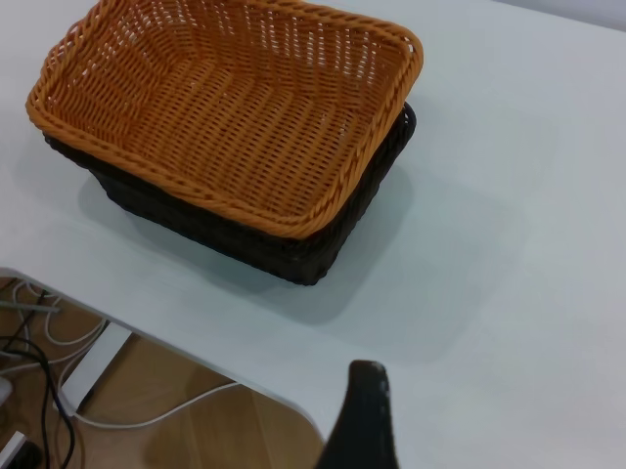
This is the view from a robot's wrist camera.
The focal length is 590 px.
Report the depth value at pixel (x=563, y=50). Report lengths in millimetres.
655
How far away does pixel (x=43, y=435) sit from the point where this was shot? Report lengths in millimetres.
1328
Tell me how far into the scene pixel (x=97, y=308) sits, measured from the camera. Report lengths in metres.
0.532
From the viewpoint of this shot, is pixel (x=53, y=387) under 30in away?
Nope.
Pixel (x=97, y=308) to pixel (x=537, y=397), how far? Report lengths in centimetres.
37.5
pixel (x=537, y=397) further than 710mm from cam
Nope.
